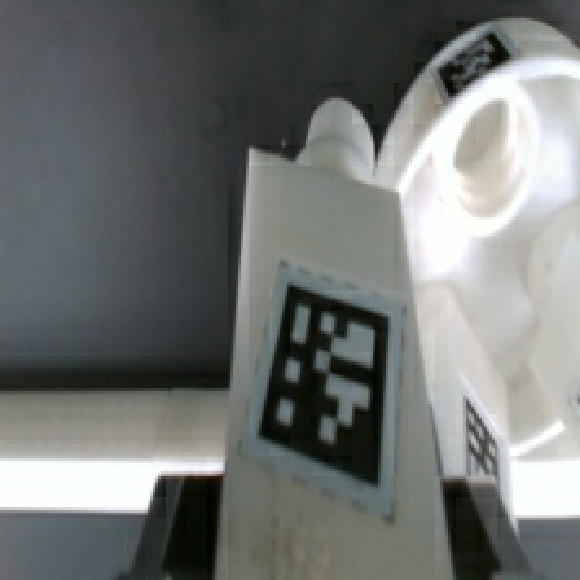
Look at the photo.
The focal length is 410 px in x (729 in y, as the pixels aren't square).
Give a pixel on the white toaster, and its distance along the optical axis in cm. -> This image doesn't seem to have a white toaster in it.
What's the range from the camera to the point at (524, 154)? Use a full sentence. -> In camera coordinates, the point at (524, 154) has a depth of 16.0 centimetres.
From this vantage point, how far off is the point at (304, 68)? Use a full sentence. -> Looking through the camera, the point at (304, 68) is about 16.6 centimetres away.
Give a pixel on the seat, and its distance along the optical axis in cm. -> (488, 177), 17.2 centimetres
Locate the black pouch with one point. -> I'd need a view that shows the black pouch, and this one doesn't.
